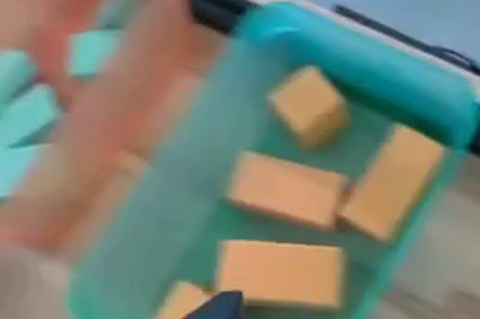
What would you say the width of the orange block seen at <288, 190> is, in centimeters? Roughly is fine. 3
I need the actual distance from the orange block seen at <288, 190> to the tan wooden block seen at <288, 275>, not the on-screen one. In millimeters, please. 49
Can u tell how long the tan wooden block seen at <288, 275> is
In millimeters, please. 64
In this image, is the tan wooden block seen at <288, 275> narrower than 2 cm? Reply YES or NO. NO
